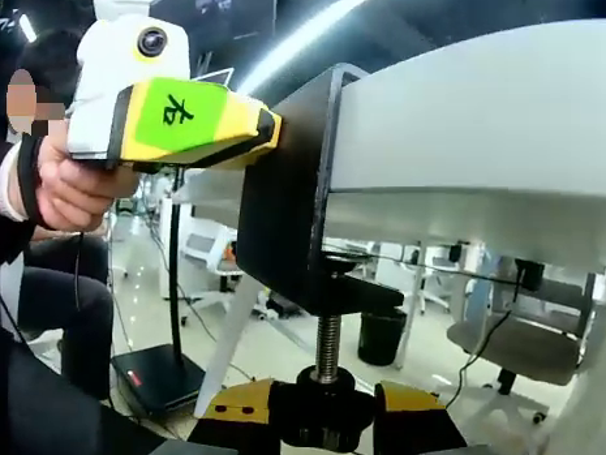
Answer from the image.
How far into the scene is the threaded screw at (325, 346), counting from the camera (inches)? The camera is 3.4 inches from the threaded screw at (325, 346).
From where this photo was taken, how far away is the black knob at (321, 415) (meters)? Close to 0.079 meters.
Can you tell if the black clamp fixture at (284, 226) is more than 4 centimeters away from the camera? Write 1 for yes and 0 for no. 1
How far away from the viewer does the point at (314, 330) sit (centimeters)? The camera is 173.7 centimeters from the point at (314, 330).
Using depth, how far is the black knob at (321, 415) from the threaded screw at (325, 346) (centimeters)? They're about 2.6 centimeters apart.
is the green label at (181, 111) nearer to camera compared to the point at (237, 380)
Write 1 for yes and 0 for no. 1
